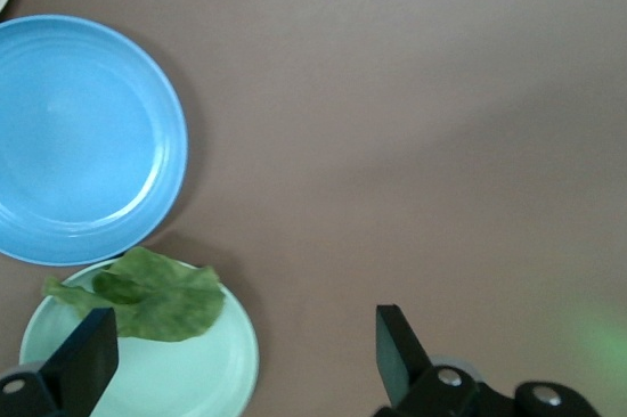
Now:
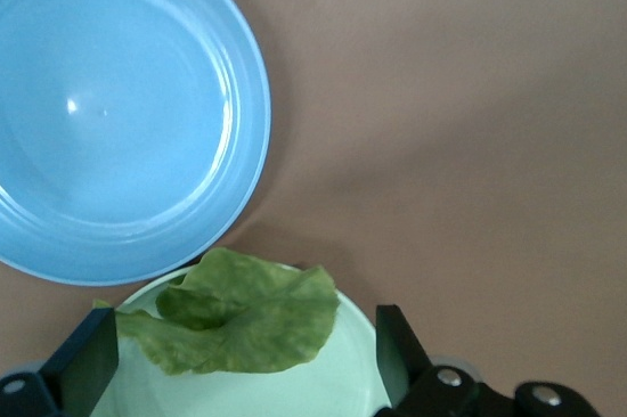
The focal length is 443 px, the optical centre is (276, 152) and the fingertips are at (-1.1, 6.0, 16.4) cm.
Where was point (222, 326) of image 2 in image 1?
[137, 303]
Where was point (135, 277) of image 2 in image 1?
[78, 261]
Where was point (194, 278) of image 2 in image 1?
[119, 266]
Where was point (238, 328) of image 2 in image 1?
[149, 306]
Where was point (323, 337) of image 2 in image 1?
[212, 319]
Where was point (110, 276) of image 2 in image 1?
[59, 259]
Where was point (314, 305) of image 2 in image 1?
[207, 295]
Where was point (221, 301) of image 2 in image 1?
[139, 285]
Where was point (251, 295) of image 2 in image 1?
[161, 283]
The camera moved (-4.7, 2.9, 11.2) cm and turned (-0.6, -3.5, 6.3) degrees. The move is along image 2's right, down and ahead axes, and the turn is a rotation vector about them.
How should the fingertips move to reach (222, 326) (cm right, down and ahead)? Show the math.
In image 1: (137, 303)
Lens distortion: small
Without the rotation = (137, 303) rotated by (0.6, 3.5, -6.3) degrees = (183, 308)
Shift in x = 183 - 222 = -39 px
Pixels from centre = 183 - 276 = -93 px
Depth = (focal length · move right - pixels from centre · move ahead) / shift = (443 · (-4.7) - (-93) · 11.2) / (-39) = (-2082.1 - (-1041.6)) / (-39) = -1040.5 / (-39) = 26.7 cm
Right of the camera = (x - centre x) · depth / focal length = (222 - 276) · 26.7 / 443 = -3.3 cm
Down from the camera = (y - centre y) · depth / focal length = (326 - 152) · 26.7 / 443 = 10.5 cm
Offset = (right, down, depth) - fingertips = (-3.3, 10.5, 26.7) - (-1.1, 6.0, 16.4) = (-2.2, 4.5, 10.3) cm
Between the fingers? no
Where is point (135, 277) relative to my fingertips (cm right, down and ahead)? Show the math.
In image 1: (78, 261)
Lens distortion: small, but the parallax is too slight for a reliable depth
Depth ≈ 25.7 cm
Right of the camera = (x - centre x) · depth / focal length = (135 - 276) · 25.7 / 443 = -8.2 cm
Down from the camera = (y - centre y) · depth / focal length = (277 - 152) · 25.7 / 443 = 7.3 cm
Offset = (right, down, depth) - fingertips = (-8.2, 7.3, 25.7) - (-1.1, 6.0, 16.4) = (-7.1, 1.3, 9.3) cm
Between the fingers? no
